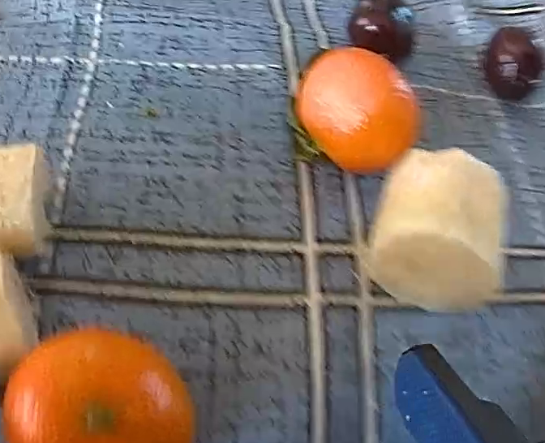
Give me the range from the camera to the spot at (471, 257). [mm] 111 mm.
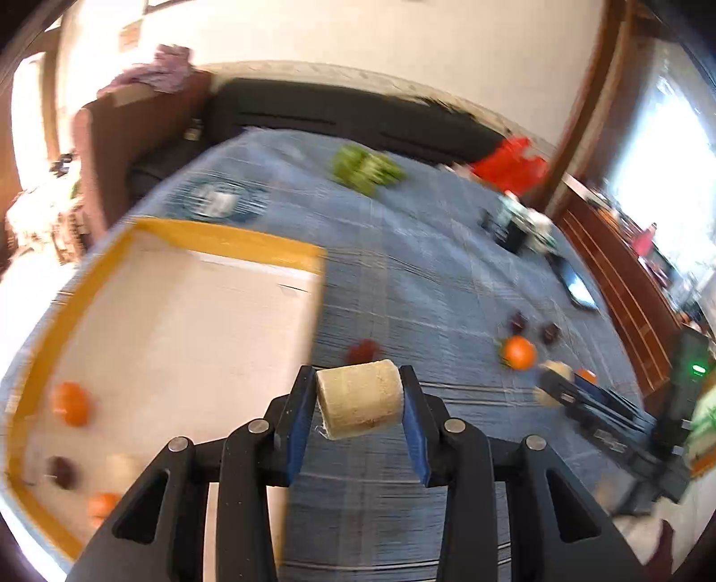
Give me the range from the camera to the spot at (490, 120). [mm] 1286 mm.
